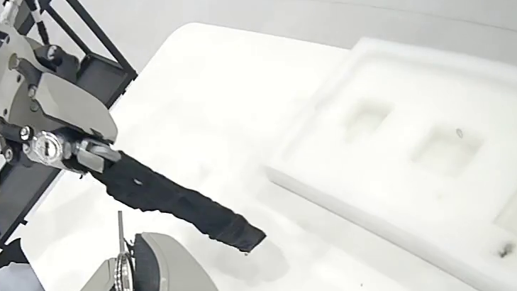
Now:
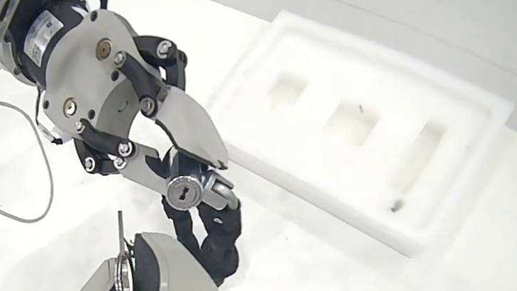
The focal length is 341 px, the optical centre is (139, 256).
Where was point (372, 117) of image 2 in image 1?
[474, 142]
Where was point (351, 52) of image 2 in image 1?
[446, 71]
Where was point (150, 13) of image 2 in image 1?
[232, 61]
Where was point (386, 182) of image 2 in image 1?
[493, 220]
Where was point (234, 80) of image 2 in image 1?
[306, 114]
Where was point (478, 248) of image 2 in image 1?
out of view
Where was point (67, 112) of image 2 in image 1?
moved
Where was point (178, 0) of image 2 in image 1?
[259, 44]
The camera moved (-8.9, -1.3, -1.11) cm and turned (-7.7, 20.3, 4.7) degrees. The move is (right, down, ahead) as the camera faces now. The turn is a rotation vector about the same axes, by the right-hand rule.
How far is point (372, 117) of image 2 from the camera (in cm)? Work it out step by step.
In image 1: (474, 142)
Lens distortion: too large to triangulate
Depth ≈ 40.4 cm
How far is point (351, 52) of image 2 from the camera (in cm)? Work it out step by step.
In image 1: (446, 71)
Lens distortion: too large to triangulate
Depth ≈ 41.4 cm
